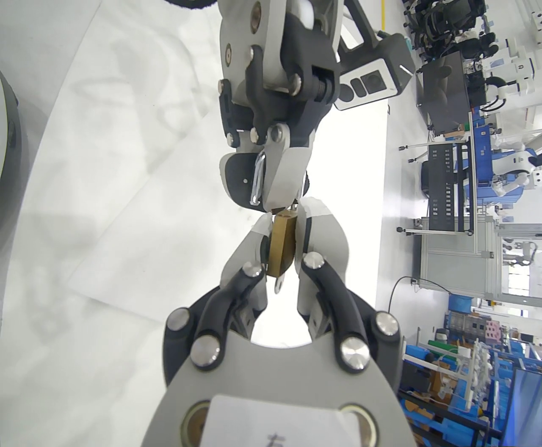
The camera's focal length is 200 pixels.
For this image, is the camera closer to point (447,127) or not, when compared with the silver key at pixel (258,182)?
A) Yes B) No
B)
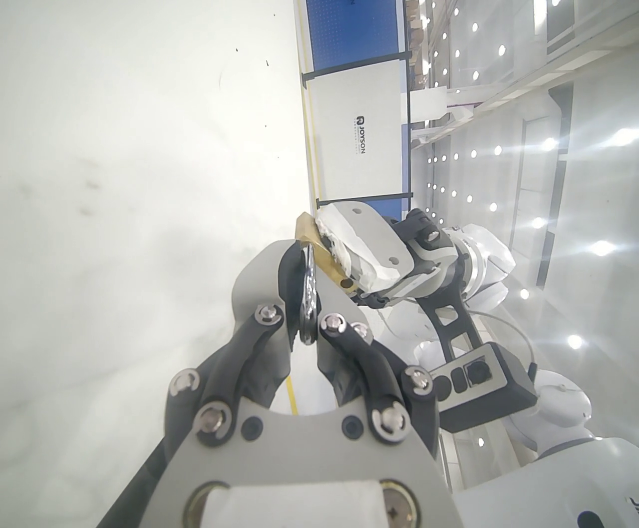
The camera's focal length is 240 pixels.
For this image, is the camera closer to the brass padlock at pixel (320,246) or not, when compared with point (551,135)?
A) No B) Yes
B)
